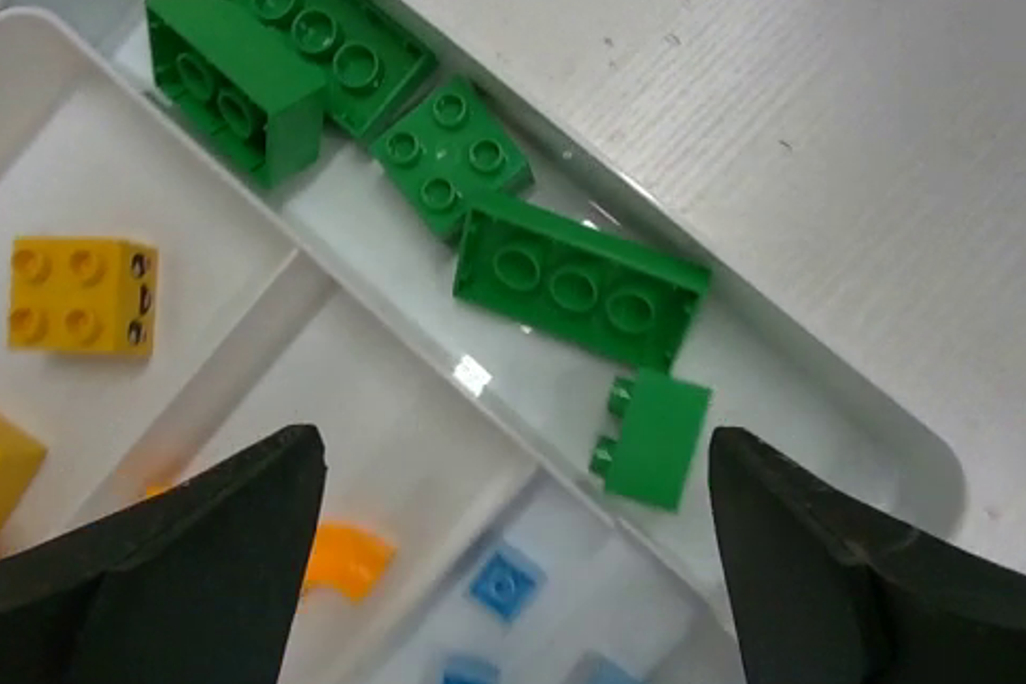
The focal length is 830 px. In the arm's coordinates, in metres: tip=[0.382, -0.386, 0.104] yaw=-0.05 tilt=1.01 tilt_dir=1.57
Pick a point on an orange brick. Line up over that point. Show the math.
Orange brick: at (347, 561)
Going straight down, the gripper lands at: (562, 445)
Error right in the picture ≈ -0.059 m
Error up in the picture ≈ -0.031 m
Picture right, in the arm's axes = (cos(yaw), sin(yaw)) = (cos(-0.05), sin(-0.05)) = (0.999, -0.050)
Picture up, in the arm's axes = (-sin(yaw), cos(yaw)) = (0.050, 0.999)
Move = error right * picture right + error up * picture up = -0.059 * (0.999, -0.050) + (-0.031) * (0.050, 0.999) = (-0.060, -0.028) m
Goal = tip + move = (0.382, -0.386) + (-0.060, -0.028) = (0.322, -0.414) m
Distance to move = sqrt((-0.060)^2 + (-0.028)^2) = 0.066 m
Lined up to begin with (within 0.02 m)? 0.066 >= 0.02, so no
